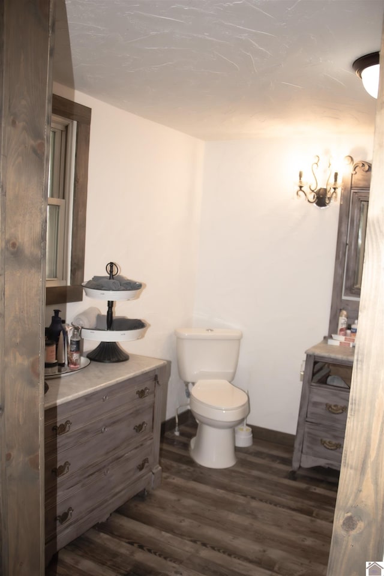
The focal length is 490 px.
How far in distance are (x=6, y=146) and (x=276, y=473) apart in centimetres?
277

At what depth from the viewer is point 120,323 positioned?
9.46ft

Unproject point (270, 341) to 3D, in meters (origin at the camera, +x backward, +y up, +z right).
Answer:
(-3.87, -0.42, 0.62)

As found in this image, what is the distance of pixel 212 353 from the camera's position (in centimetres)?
371

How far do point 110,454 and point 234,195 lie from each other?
7.48 feet

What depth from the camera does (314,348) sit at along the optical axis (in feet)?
10.8

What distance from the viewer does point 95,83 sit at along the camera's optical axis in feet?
8.48

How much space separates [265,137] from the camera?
146 inches

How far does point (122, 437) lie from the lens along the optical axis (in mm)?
2629

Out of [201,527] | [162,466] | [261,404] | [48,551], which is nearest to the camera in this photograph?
[48,551]

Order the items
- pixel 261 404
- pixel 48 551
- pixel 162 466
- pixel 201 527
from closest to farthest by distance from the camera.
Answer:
pixel 48 551
pixel 201 527
pixel 162 466
pixel 261 404

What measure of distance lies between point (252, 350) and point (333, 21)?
2.67 metres

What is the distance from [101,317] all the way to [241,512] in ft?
4.56

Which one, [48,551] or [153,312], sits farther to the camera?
[153,312]

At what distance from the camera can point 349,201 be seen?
11.5 feet

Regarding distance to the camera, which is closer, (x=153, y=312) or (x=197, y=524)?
(x=197, y=524)

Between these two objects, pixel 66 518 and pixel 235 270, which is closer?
pixel 66 518

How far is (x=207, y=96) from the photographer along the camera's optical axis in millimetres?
2697

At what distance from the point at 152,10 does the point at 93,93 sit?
3.76 ft

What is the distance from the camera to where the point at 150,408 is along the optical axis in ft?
9.41

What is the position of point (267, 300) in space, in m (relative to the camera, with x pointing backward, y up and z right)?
(-3.87, -0.10, 0.60)

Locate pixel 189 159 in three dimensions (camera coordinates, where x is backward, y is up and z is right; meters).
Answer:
(-3.88, 1.03, -0.02)

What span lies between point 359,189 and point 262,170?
0.76m
